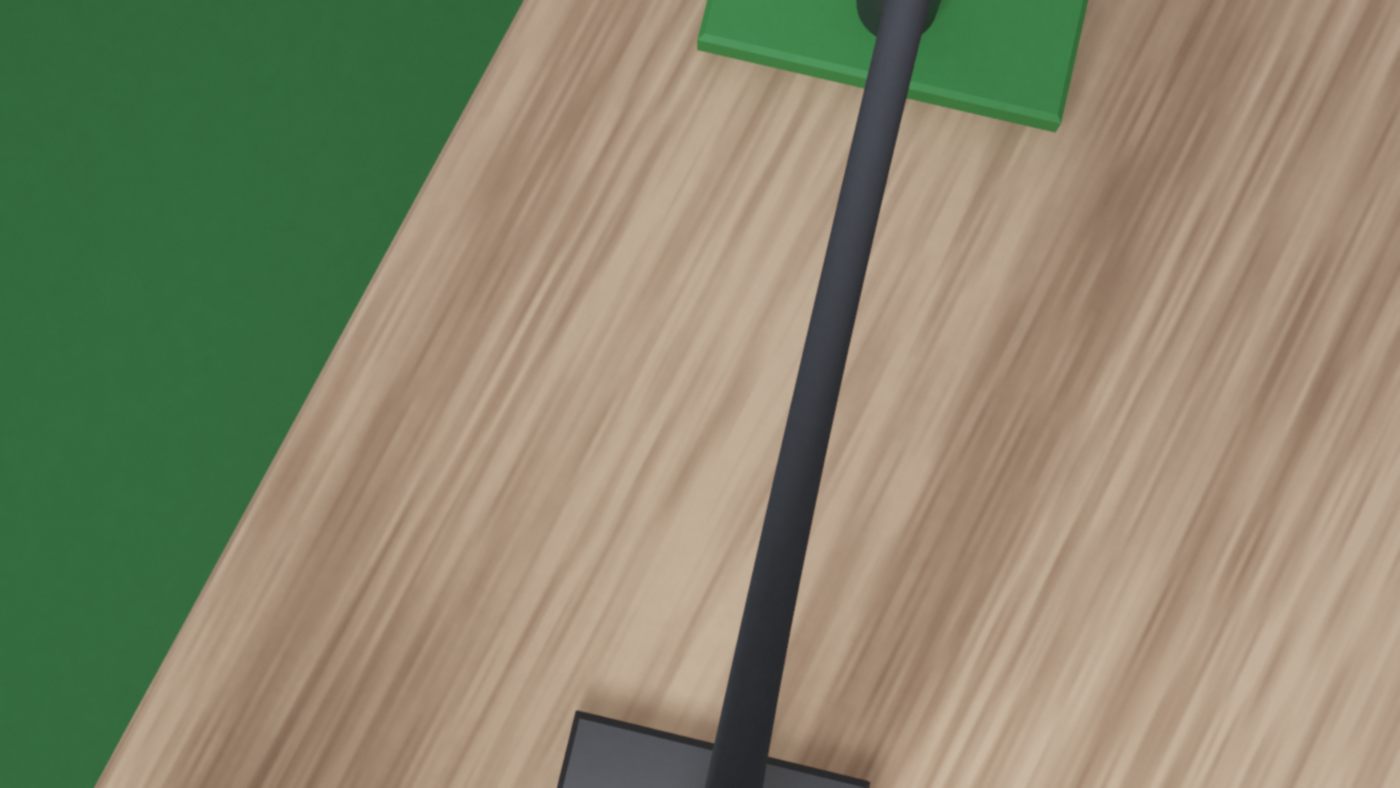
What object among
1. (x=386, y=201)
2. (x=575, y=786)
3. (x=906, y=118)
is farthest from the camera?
(x=386, y=201)

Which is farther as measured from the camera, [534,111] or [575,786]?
[534,111]

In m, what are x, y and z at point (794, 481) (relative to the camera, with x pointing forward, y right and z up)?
(0.450, 0.021, -0.019)

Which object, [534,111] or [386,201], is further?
[386,201]

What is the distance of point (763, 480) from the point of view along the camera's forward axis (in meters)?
0.656

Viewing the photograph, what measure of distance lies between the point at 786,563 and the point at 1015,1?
296 millimetres

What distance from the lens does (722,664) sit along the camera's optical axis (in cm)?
64.8

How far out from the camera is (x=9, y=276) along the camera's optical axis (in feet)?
5.280

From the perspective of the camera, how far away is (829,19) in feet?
2.173

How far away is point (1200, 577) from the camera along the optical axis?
65.1cm

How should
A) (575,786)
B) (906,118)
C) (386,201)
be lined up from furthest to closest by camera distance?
(386,201)
(906,118)
(575,786)

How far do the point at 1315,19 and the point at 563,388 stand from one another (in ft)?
0.910

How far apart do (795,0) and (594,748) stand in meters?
0.248

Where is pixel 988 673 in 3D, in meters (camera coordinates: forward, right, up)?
(0.647, 0.091, -0.089)

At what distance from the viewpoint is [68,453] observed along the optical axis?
5.215ft

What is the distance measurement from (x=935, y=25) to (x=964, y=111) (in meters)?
0.030

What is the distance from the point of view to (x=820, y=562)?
652mm

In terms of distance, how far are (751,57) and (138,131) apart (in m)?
1.069

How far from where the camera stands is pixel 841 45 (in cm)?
66.1

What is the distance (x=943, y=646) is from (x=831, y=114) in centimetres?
17.7

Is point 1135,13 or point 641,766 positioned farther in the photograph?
point 1135,13

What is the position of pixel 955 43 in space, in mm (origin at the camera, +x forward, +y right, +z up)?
(661, 83, 113)

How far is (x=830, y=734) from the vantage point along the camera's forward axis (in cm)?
64.5
